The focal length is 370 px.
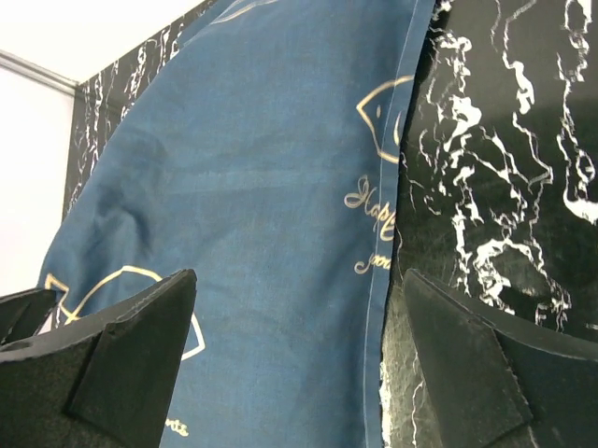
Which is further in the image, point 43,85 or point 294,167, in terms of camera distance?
point 43,85

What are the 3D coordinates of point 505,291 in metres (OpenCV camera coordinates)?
(0.180, 0.057, 0.323)

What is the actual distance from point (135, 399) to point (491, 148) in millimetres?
357

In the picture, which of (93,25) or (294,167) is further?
(93,25)

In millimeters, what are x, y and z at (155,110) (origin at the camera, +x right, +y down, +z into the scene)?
(-178, -142, 439)

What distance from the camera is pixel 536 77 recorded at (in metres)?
0.334

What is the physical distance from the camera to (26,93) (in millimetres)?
840

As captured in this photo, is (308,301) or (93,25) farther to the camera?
(93,25)

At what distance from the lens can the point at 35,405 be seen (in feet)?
0.200

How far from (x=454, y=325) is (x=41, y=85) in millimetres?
1084

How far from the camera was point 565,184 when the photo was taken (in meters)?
0.309

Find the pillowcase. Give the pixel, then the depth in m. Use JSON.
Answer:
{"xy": [252, 186], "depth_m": 0.376}

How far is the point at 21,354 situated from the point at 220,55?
1.376ft

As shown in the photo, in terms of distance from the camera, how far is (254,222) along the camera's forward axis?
36.8 centimetres

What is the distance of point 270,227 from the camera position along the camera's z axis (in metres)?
0.361

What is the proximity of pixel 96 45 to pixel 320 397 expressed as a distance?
84.4 cm

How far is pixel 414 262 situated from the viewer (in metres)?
0.370

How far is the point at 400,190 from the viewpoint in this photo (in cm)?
39.1
